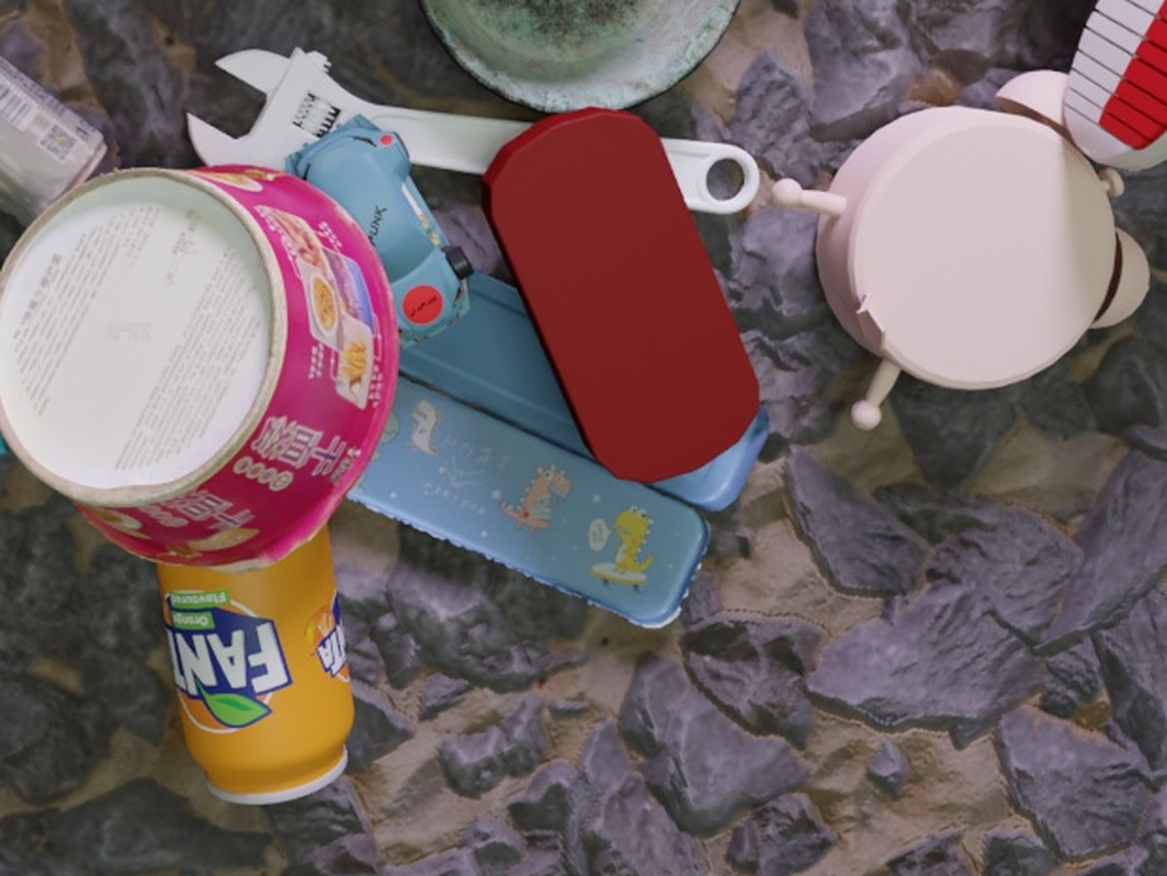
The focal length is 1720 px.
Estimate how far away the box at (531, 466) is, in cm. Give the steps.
Edges: (403, 344), (731, 506)
Actual size ~ 17.5 cm
Size in the image = sqrt((731 - 403)**2 + (506 - 344)**2) = 366 px
Depth = focal length * actual size / size in the image = 1720 * 17.5 / 366 = 82.2 cm
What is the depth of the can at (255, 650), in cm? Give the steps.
Edges: (241, 571), (276, 804)
Actual size ~ 10.8 cm
Size in the image = sqrt((276 - 241)**2 + (804 - 571)**2) = 236 px
Depth = focal length * actual size / size in the image = 1720 * 10.8 / 236 = 78.7 cm
